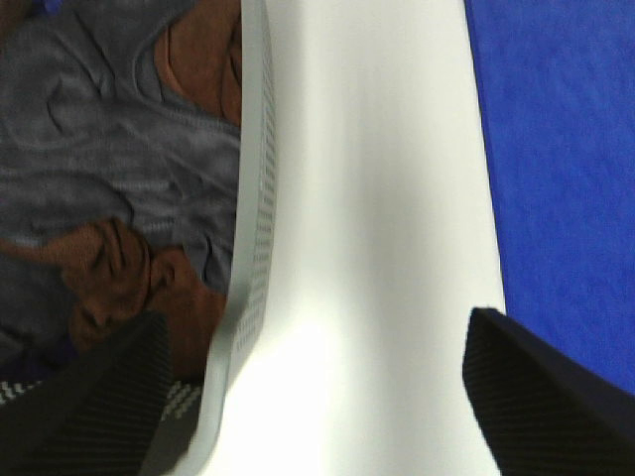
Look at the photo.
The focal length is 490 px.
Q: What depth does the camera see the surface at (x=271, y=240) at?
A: 37.5 centimeters
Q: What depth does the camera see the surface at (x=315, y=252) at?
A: 40.0 centimeters
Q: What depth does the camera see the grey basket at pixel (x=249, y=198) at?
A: 24.9 centimeters
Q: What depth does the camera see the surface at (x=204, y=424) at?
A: 21.0 centimeters
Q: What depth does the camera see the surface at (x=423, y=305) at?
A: 39.4 centimeters
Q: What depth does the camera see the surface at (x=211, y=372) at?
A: 21.4 centimeters
